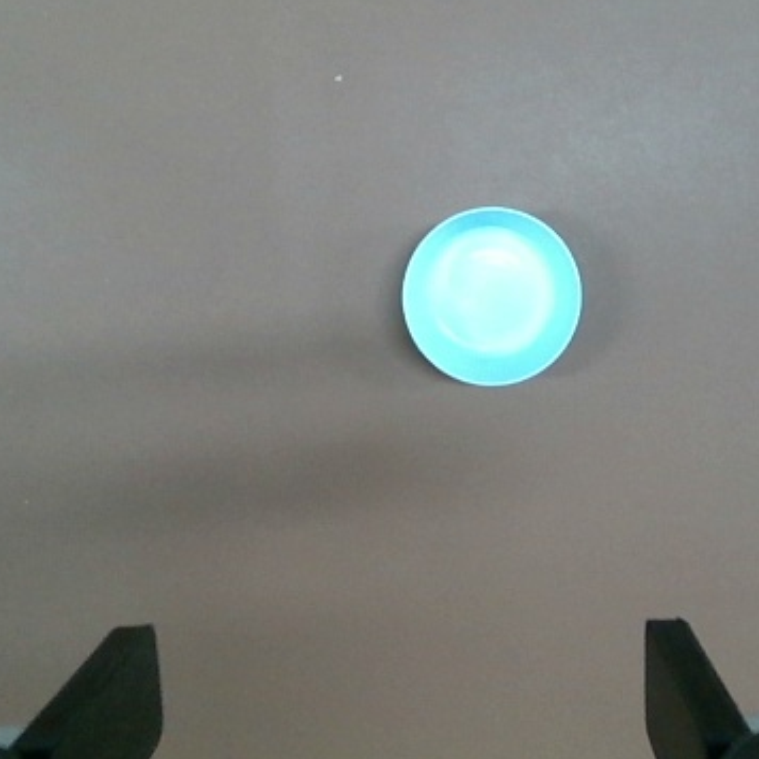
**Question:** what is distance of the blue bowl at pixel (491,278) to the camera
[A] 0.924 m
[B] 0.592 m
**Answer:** B

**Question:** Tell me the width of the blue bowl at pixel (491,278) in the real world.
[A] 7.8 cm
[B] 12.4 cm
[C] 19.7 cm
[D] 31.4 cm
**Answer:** B

